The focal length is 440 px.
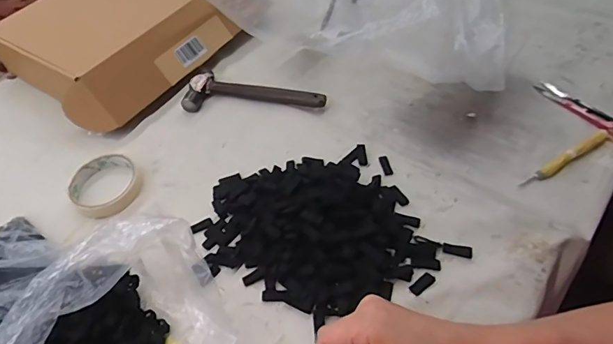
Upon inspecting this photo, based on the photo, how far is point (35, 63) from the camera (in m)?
0.58

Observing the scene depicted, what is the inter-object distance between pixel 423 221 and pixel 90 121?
1.436ft

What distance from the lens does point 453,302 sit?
41.5 cm

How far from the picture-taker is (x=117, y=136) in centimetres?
58.3

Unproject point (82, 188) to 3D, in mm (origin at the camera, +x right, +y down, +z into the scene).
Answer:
(-281, 20, 523)

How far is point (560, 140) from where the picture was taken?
550mm

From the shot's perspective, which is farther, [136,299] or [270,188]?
[270,188]

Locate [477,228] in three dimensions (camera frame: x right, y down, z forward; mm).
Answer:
(168, 55, 469)

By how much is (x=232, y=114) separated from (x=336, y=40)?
206 mm

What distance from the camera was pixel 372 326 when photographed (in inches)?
11.53

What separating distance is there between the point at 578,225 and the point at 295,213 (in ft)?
0.91

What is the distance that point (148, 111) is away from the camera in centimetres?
60.9

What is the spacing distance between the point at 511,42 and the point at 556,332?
0.48 metres

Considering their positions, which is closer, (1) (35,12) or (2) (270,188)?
(2) (270,188)

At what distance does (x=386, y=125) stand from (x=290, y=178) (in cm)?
16.9

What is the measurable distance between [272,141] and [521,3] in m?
0.49

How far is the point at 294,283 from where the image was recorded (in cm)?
42.1

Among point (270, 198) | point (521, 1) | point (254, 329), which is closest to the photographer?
point (254, 329)

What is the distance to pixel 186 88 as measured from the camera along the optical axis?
2.015 feet

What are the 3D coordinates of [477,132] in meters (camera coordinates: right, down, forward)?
(0.208, -0.050, 0.571)

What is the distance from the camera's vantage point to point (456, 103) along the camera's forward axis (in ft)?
1.97

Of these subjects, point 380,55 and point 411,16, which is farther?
point 380,55

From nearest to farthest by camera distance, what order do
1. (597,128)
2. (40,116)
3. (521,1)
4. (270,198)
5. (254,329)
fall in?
(254,329)
(270,198)
(597,128)
(40,116)
(521,1)
